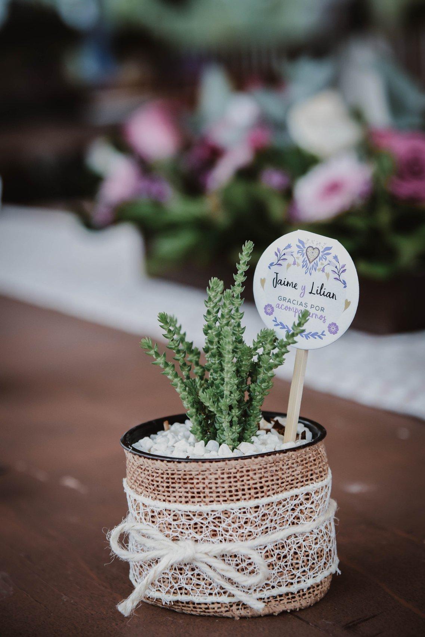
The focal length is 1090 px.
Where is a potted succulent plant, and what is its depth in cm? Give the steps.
Pixel: (227, 481)
Edges: (229, 616), (245, 244)
Size in pixels = √((245 - 229)² + (616 - 244)²) = 372 px
Physical size ≈ 14.3 cm
Distance from the camera = focal length · physical size / size in pixels = 1090 · 14.3 / 372 = 41.9 cm
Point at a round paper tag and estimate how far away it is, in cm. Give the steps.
Pixel: (307, 287)
Edges: (283, 236), (332, 342)
Size in pixels = √((332 - 283)² + (342 - 236)²) = 117 px
Physical size ≈ 4.5 cm
Distance from the camera = focal length · physical size / size in pixels = 1090 · 4.5 / 117 = 41.9 cm
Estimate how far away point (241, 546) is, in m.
0.407
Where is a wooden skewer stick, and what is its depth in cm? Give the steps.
Pixel: (295, 395)
Edges: (288, 441), (302, 350)
Size in pixels = √((302 - 288)² + (441 - 350)²) = 92 px
Physical size ≈ 3.7 cm
Distance from the camera = focal length · physical size / size in pixels = 1090 · 3.7 / 92 = 43.8 cm
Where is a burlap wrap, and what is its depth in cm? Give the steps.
Pixel: (236, 490)
Edges: (127, 468), (334, 548)
Size in pixels = √((334 - 127)² + (548 - 468)²) = 222 px
Physical size ≈ 8.4 cm
Distance from the camera = focal length · physical size / size in pixels = 1090 · 8.4 / 222 = 41.2 cm
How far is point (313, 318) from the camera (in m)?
0.424
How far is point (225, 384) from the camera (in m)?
0.418
